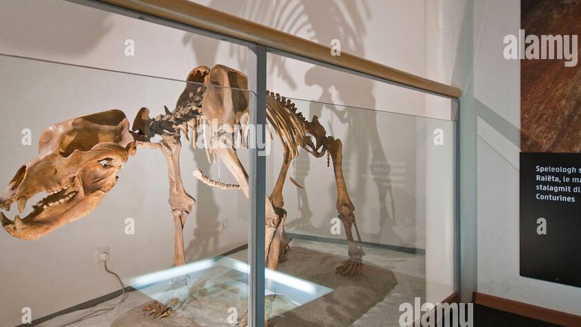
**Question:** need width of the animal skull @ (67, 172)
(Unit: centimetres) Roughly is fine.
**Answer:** 24 cm

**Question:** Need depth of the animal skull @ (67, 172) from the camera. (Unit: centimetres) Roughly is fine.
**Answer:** 131 cm

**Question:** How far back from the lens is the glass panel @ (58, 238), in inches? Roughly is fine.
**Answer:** 48 in

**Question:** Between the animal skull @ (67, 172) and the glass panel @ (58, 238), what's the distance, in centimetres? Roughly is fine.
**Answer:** 19 cm

